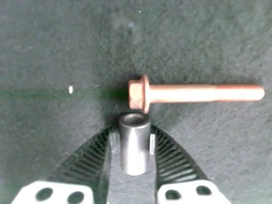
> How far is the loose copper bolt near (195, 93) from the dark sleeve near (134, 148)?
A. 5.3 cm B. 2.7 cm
A. 5.3 cm
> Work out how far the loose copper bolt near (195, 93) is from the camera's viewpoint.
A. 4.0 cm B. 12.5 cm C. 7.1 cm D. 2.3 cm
B. 12.5 cm
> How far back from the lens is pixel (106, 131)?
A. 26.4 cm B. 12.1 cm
B. 12.1 cm
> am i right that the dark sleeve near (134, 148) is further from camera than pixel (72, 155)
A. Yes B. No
A. Yes
